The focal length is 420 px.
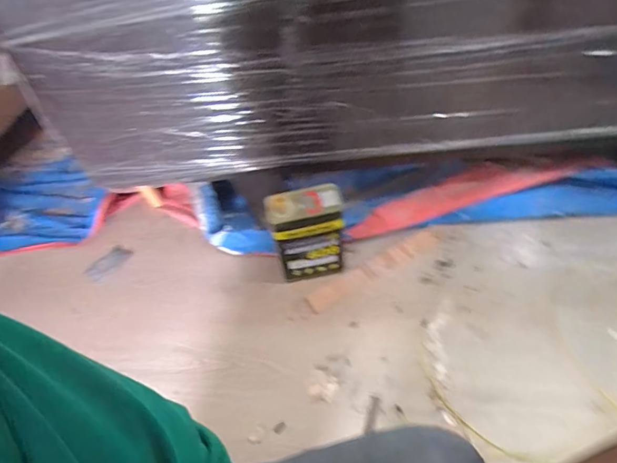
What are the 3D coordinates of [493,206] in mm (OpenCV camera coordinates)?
(513, -69, 1156)

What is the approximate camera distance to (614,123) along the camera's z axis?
3.580 feet

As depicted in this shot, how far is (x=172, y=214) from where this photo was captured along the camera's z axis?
4.313 feet

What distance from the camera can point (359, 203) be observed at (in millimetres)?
1231

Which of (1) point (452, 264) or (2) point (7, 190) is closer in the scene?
(1) point (452, 264)

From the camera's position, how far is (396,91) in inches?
38.56

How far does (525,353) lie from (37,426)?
0.998 m

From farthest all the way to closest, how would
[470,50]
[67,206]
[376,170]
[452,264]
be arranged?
[67,206], [376,170], [452,264], [470,50]

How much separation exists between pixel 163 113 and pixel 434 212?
749 mm

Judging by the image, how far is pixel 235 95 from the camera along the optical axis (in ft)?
3.121

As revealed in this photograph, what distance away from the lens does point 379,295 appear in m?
1.044

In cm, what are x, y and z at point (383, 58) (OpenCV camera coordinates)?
(16.6, -38.1, 92.2)

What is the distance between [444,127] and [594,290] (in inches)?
20.87

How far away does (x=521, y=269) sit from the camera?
41.16 inches

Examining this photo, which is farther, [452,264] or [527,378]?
[452,264]

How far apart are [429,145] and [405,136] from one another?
70mm

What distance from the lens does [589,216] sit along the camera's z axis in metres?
1.156

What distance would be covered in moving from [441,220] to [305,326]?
1.557ft

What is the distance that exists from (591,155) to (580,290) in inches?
15.21

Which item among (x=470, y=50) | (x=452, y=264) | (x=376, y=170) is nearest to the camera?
(x=470, y=50)

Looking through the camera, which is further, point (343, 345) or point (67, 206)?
point (67, 206)

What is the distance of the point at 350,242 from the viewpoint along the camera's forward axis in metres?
1.147

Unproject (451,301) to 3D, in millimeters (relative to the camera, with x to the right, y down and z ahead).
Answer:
(352, 173, 1026)
